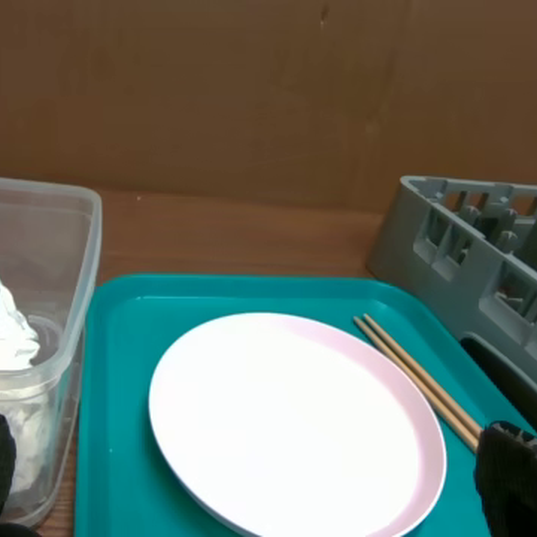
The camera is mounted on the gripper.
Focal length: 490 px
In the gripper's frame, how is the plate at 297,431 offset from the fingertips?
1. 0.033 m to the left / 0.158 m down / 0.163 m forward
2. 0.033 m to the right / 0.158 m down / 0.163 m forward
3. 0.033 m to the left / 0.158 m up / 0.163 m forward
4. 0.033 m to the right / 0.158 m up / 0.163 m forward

2

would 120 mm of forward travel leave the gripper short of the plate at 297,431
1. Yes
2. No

1

